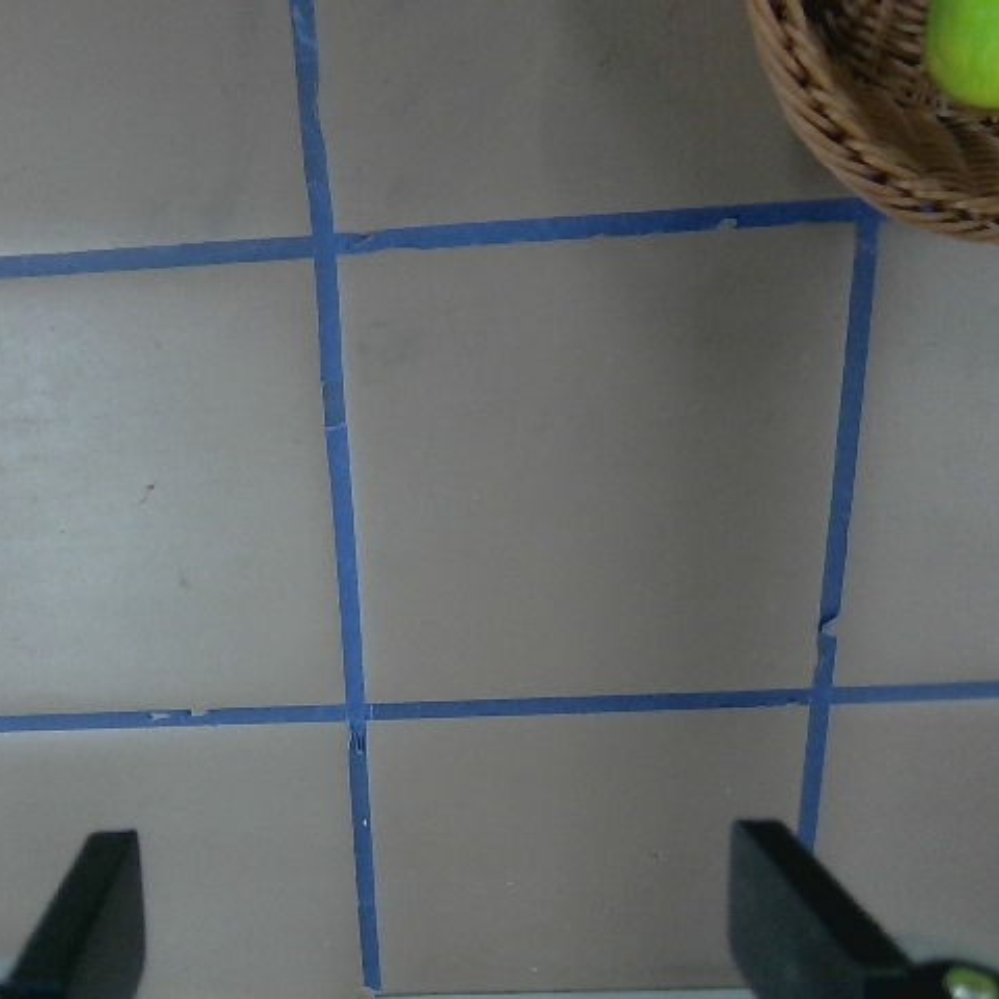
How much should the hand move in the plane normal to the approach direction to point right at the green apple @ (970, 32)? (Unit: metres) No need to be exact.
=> Right by 0.20 m, up by 0.20 m.
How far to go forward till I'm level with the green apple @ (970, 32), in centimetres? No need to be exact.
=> 20 cm.
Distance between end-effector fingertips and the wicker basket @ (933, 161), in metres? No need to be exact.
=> 0.35 m.
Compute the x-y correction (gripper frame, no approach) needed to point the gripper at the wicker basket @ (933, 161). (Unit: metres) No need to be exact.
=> Right by 0.21 m, up by 0.16 m.
